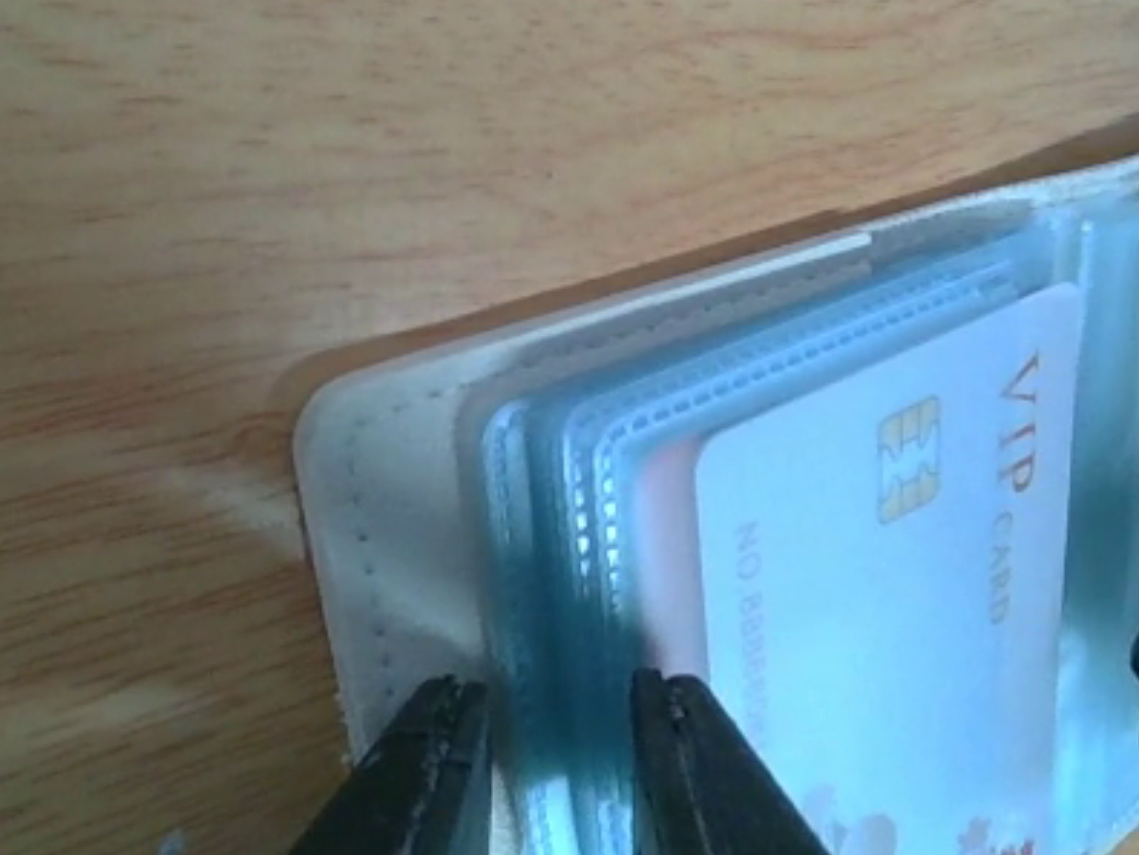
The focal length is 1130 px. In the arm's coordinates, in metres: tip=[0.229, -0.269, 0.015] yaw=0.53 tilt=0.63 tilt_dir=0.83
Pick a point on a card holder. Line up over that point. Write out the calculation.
Card holder: pixel (470, 470)
Spot straight below the gripper: (560, 737)
Error right in the picture: about -0.006 m
Error up in the picture: about 0.025 m
Picture right, in the arm's axes = (cos(yaw), sin(yaw)) = (cos(0.53), sin(0.53)) = (0.863, 0.506)
Picture up, in the arm's axes = (-sin(yaw), cos(yaw)) = (-0.506, 0.863)
Move = error right * picture right + error up * picture up = -0.006 * (0.863, 0.506) + 0.025 * (-0.506, 0.863) = (-0.018, 0.019) m
New position = tip + move = (0.229, -0.269) + (-0.018, 0.019) = (0.211, -0.250) m
Distance to move = sqrt((-0.018)^2 + 0.019^2) = 0.026 m
Already lined up (within 0.02 m)? 0.026 >= 0.02, so no
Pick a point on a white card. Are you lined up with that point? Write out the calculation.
White card: pixel (887, 513)
Spot straight below the gripper: (560, 737)
Error right in the picture: about 0.034 m
Error up in the picture: about 0.014 m
Picture right, in the arm's axes = (cos(yaw), sin(yaw)) = (cos(0.53), sin(0.53)) = (0.863, 0.506)
Picture up, in the arm's axes = (-sin(yaw), cos(yaw)) = (-0.506, 0.863)
Move = error right * picture right + error up * picture up = 0.034 * (0.863, 0.506) + 0.014 * (-0.506, 0.863) = (0.022, 0.029) m
New position = tip + move = (0.229, -0.269) + (0.022, 0.029) = (0.251, -0.240) m
Distance to move = sqrt(0.022^2 + 0.029^2) = 0.036 m
Lined up (within 0.02 m)? 0.036 >= 0.02, so no
